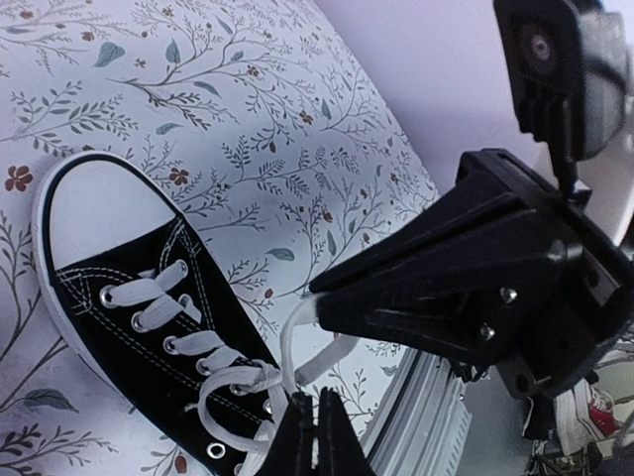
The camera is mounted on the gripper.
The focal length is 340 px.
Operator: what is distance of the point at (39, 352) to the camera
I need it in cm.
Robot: Looks like 11.4cm.
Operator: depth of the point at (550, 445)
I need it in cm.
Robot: About 53.5cm from the camera.
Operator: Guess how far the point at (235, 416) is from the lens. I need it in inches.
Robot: Looks like 5.6in.
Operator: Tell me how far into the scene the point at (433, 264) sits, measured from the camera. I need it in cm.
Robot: 9.7cm, roughly.
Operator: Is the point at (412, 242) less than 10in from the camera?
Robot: yes
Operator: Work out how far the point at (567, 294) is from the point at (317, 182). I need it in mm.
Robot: That's roughly 248mm.
